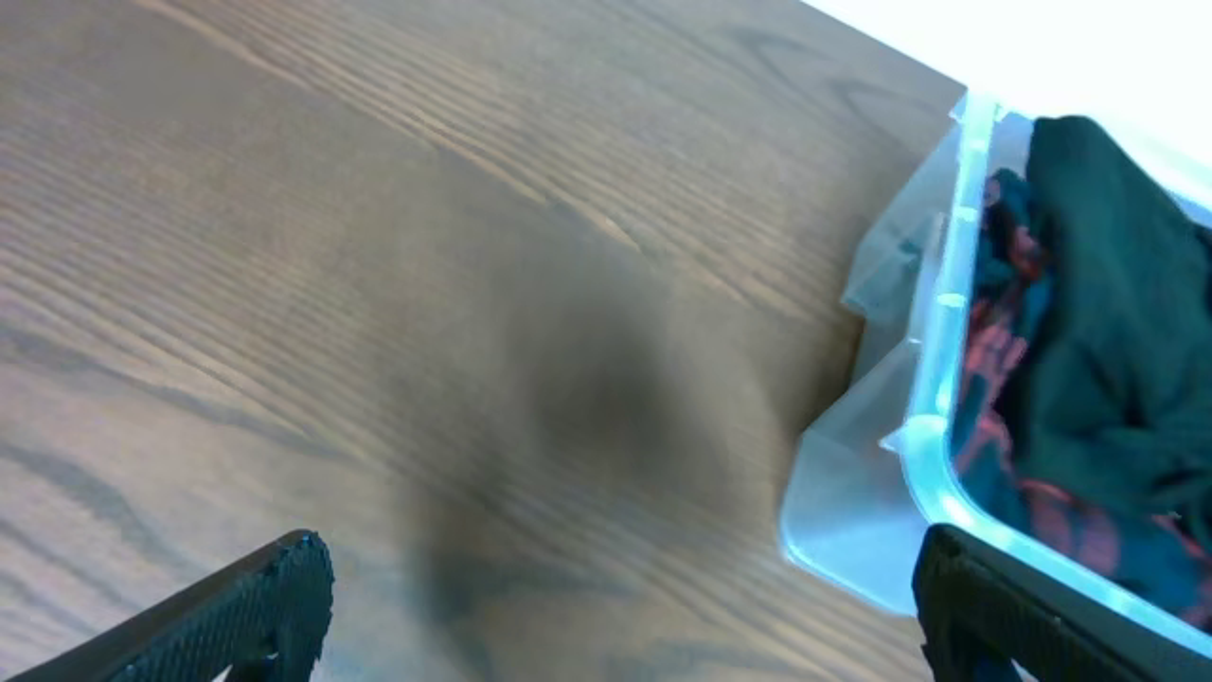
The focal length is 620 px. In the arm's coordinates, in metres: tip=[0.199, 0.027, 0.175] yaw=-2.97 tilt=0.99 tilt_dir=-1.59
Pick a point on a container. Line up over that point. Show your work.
Container: at (873, 489)
Spot straight below the gripper: (479, 635)
Offset right in the picture ≈ 0.143 m
Offset up in the picture ≈ 0.052 m
Picture right, in the arm's axes = (cos(yaw), sin(yaw)) = (cos(-2.97), sin(-2.97)) = (-0.985, -0.171)
Picture up, in the arm's axes = (-sin(yaw), cos(yaw)) = (0.171, -0.985)
Move = offset right × picture right + offset up × picture up = 0.143 × (-0.985, -0.171) + 0.052 × (0.171, -0.985) = (-0.132, -0.076) m
Goal = tip + move = (0.199, 0.027) + (-0.132, -0.076) = (0.067, -0.049) m
Distance to move = √((-0.132)² + (-0.076)²) = 0.152 m
Already lined up (within 0.02 m)? 0.152 ≥ 0.02, so no
